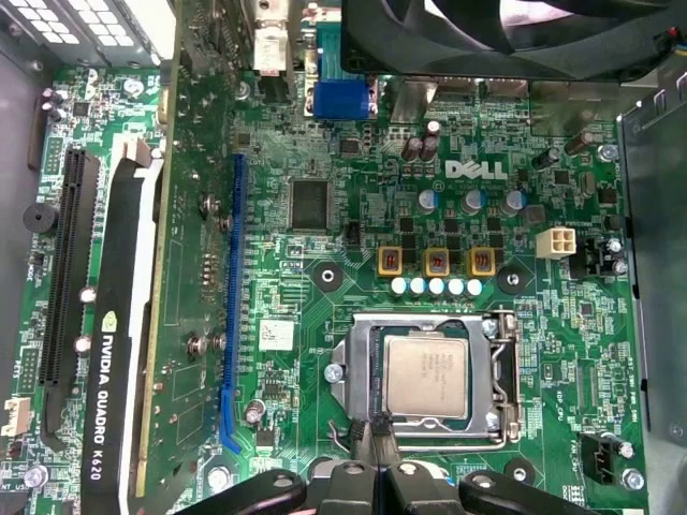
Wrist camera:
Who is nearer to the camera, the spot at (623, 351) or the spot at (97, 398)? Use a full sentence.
When the spot at (623, 351) and the spot at (97, 398) are compared by distance to the camera, the closer is the spot at (97, 398).

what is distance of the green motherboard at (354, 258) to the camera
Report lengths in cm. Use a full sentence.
Seen from the camera, the green motherboard at (354, 258) lies at a depth of 17.2 cm.

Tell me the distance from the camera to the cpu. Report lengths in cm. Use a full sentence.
Seen from the camera, the cpu lies at a depth of 16.0 cm.

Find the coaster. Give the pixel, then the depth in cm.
This image doesn't seem to have a coaster in it.

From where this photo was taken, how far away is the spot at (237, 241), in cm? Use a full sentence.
The range from the camera to the spot at (237, 241) is 16.1 cm.

